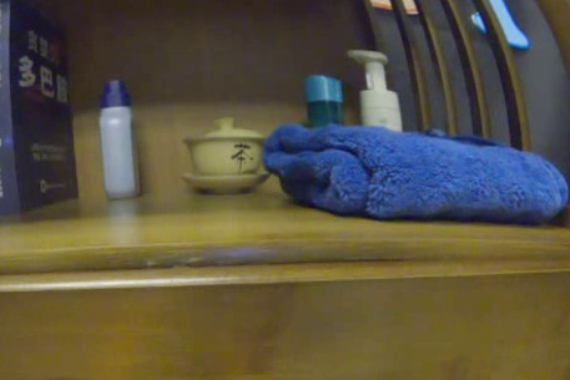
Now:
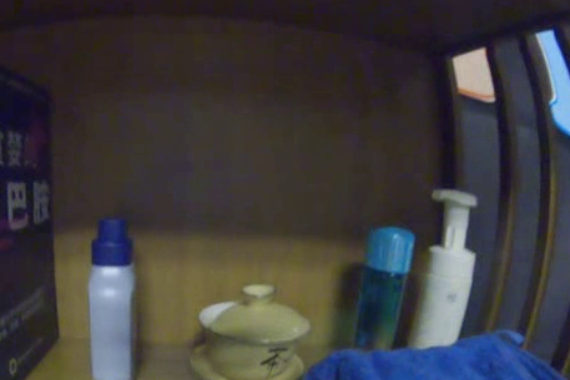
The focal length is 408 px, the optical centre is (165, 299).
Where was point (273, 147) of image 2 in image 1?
[230, 45]
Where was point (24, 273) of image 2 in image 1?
[52, 129]
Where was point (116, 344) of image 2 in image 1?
[123, 162]
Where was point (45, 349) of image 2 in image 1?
[66, 193]
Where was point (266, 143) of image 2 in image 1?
[224, 43]
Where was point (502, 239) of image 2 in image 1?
[415, 80]
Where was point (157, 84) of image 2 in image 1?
[140, 13]
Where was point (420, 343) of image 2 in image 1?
hidden
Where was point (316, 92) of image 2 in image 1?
[256, 8]
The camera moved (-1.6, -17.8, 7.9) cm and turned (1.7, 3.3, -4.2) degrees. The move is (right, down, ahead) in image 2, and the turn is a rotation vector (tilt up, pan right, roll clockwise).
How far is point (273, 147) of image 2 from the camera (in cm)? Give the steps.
Match in image 1: (230, 45)
Lens distortion: too large to triangulate
Depth by eye ≈ 33.1 cm
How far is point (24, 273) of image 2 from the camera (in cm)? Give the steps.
Match in image 1: (52, 129)
Lens distortion: too large to triangulate
Depth by eye ≈ 29.9 cm
